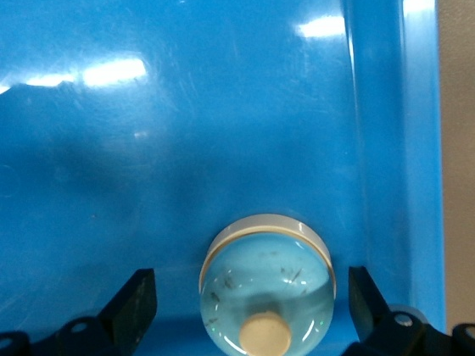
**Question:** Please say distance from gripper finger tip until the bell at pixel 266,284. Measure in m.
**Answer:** 0.036 meters away.

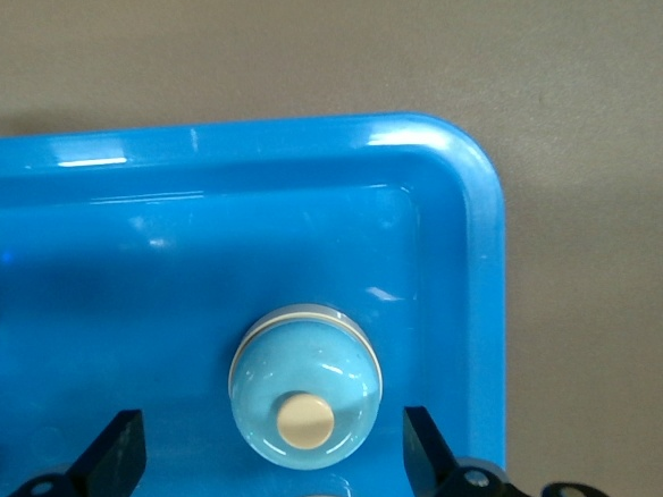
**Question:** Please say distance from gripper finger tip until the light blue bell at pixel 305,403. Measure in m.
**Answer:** 0.017 meters away.

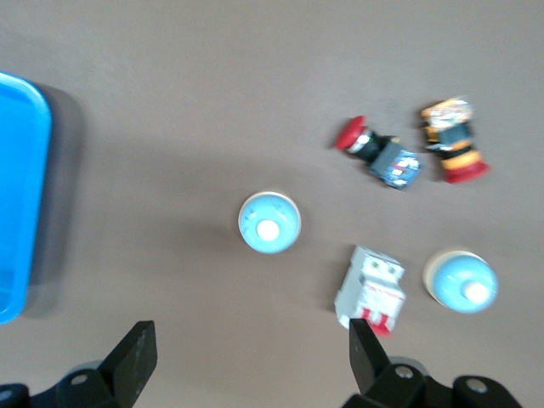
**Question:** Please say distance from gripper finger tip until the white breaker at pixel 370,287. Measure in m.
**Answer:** 0.163 meters away.

